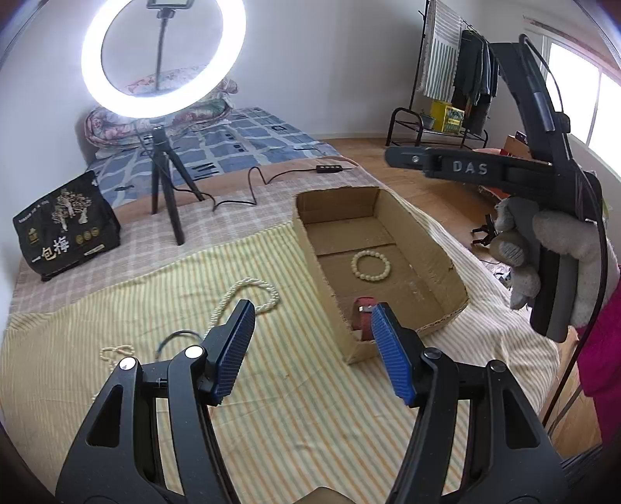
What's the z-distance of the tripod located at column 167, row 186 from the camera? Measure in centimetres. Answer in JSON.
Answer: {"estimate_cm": 33.9}
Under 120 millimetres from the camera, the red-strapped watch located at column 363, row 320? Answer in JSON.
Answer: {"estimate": false}
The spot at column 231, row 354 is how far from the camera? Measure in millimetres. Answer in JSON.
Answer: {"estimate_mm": 81}
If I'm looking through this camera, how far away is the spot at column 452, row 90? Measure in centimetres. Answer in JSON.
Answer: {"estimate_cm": 156.2}
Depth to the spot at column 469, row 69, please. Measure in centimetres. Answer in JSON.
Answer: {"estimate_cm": 132.7}
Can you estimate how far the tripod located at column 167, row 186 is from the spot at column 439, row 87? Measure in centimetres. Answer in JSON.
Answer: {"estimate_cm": 212.3}
